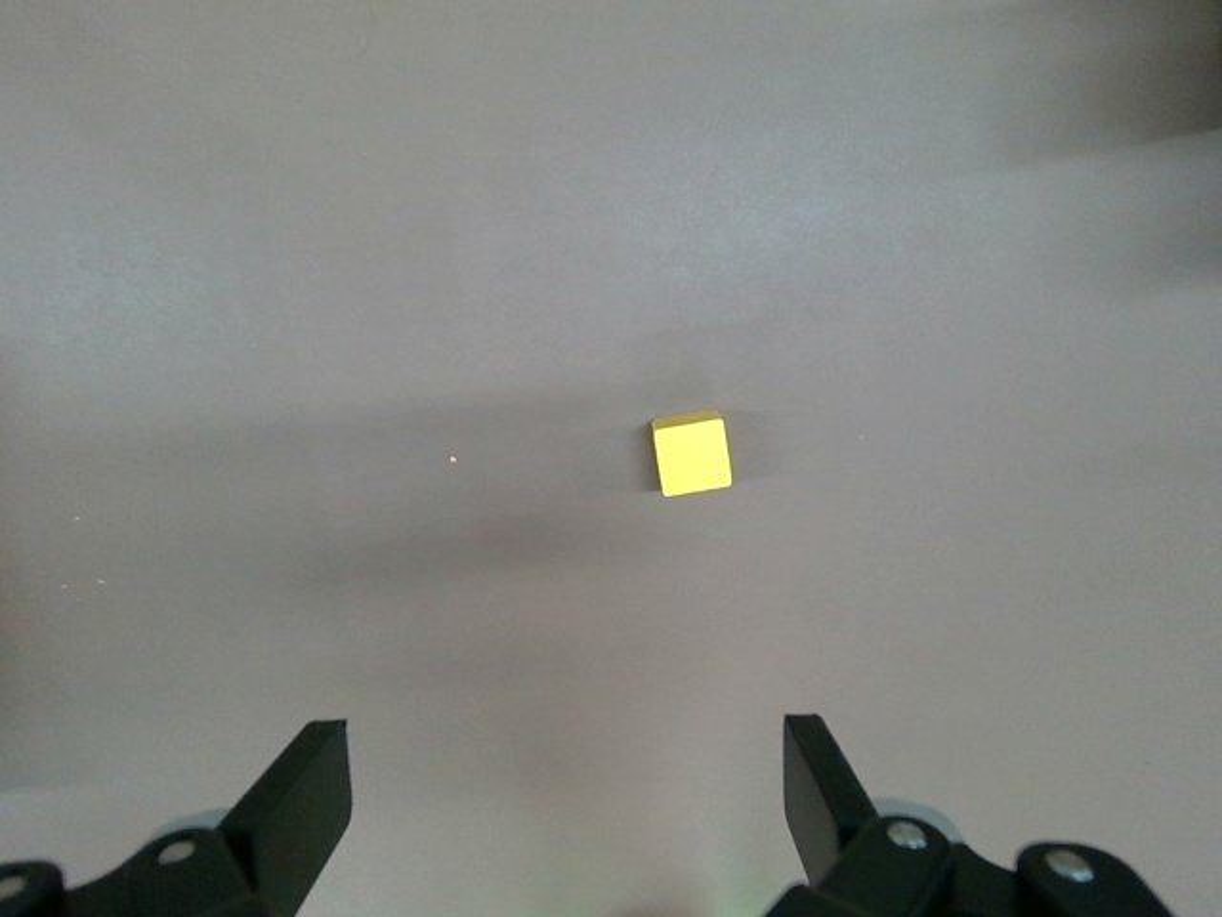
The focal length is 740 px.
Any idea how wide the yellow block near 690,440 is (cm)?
5

